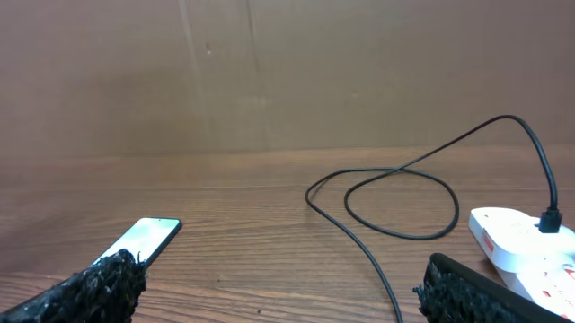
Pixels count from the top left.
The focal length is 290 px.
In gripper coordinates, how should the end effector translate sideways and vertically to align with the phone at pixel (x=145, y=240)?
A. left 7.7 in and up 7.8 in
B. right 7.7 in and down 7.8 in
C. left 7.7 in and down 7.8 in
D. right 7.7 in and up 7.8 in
C
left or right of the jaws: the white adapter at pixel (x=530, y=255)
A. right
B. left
A
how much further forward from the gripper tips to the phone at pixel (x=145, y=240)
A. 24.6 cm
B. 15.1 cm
A
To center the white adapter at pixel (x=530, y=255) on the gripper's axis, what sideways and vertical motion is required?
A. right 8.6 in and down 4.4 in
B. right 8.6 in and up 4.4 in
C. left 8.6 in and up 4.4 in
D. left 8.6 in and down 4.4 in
A
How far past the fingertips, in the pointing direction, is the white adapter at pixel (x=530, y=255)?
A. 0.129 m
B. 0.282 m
A
